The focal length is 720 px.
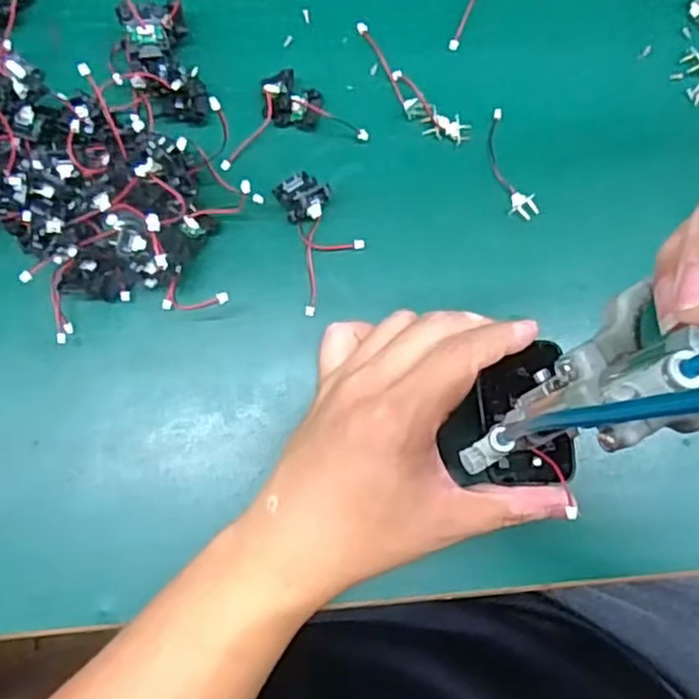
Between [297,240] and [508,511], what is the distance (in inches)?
6.91

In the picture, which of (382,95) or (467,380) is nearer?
(467,380)

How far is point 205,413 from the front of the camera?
380mm

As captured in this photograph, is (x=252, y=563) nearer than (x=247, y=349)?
Yes

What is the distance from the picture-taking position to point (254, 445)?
379 mm

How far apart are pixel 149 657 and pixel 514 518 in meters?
0.17

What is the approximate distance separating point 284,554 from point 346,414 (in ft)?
0.22

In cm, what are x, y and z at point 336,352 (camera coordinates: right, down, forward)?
(-0.6, 0.2, 36.2)

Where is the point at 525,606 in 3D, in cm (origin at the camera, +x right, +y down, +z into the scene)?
(11.8, 17.2, 48.1)

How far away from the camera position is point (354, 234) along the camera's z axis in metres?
0.39

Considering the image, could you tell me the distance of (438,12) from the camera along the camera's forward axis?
0.41 metres

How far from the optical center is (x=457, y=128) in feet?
1.30

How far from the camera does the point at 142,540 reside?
14.64 inches

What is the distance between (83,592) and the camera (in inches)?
14.44

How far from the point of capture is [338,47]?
402mm

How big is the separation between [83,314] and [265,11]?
0.20 m

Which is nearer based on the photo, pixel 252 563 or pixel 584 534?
pixel 252 563

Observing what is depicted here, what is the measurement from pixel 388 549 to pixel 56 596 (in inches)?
6.97

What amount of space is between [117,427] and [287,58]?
22.1 centimetres

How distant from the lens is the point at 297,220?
385mm

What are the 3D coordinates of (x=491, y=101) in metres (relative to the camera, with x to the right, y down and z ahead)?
(0.079, -0.138, 0.401)
